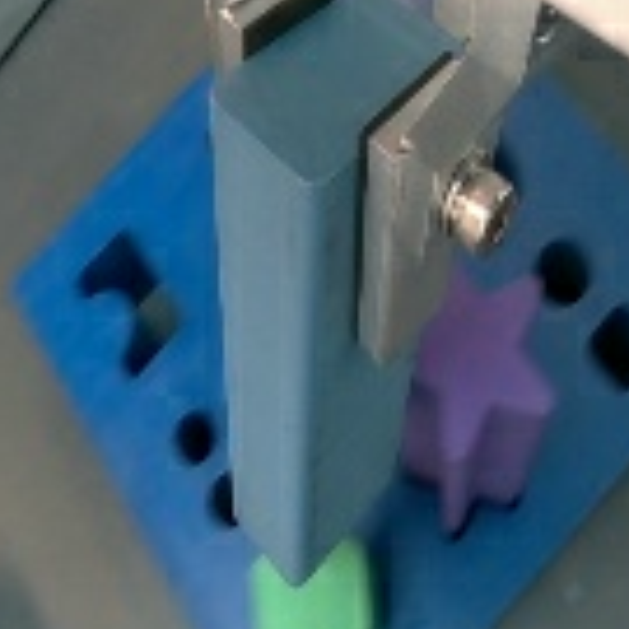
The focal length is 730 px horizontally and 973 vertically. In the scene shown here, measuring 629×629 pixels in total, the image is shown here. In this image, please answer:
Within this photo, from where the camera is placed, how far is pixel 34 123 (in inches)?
16.94

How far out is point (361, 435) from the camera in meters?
0.171

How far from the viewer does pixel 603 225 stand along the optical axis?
30.4 cm

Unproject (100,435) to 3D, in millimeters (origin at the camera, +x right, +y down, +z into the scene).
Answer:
(-94, 40, 315)

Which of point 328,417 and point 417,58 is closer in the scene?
point 417,58

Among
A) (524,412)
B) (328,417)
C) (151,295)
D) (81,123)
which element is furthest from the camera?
(81,123)

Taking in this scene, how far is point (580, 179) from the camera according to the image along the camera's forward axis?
12.27 inches

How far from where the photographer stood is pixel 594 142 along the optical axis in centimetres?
31.5

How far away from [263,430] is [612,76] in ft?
0.949

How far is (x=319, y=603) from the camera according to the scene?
233mm

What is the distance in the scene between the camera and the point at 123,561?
351 mm

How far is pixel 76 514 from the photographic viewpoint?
0.362 meters

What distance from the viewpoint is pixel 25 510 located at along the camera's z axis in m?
0.367

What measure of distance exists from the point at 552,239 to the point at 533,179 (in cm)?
2.2

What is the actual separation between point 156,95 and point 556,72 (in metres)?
0.217

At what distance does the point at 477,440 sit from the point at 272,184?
0.117 metres

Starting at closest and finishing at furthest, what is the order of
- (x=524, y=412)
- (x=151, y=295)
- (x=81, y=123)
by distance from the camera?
(x=524, y=412)
(x=151, y=295)
(x=81, y=123)

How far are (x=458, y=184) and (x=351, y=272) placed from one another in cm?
2.5

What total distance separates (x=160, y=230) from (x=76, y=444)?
0.331 feet

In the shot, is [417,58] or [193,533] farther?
[193,533]

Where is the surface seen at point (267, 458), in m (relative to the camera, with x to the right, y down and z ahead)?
(-0.011, 0.025, 0.167)

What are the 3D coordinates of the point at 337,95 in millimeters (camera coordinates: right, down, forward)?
(4, -28, 127)

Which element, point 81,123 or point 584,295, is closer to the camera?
point 584,295
